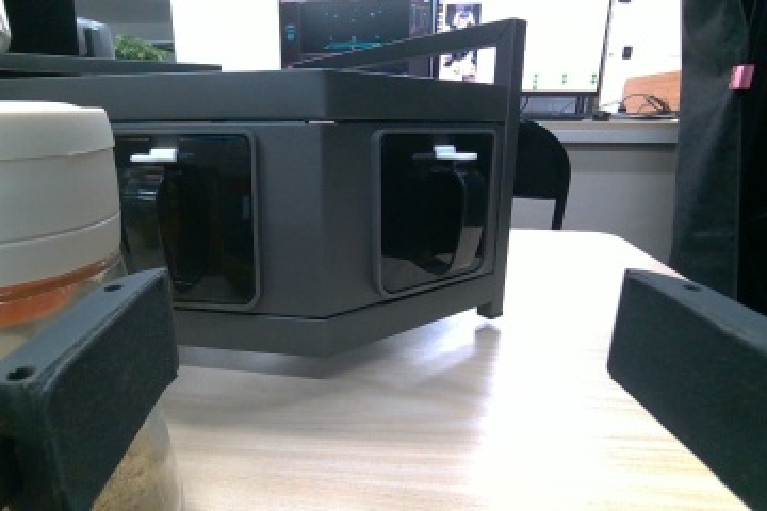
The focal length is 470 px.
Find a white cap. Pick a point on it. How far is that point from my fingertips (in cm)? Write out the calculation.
Where the fingertips would meet: pixel (384, 283), depth ≈ 11.2 cm
White cap: pixel (9, 203), depth ≈ 9.0 cm
Forward = object depth - fingertip depth = 9.0 - 11.2 = -2.2 cm
Right of the fingertips ≈ -7.5 cm
Down from the fingertips ≈ -1.7 cm
Straight-line distance = sqrt(forward^2 + right^2 + down^2) = sqrt((-2.2)^2 + (-7.5)^2 + (-1.7)^2) = 8.0 cm
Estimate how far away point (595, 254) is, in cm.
47.1
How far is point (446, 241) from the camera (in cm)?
22.1
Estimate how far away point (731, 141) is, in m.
1.14
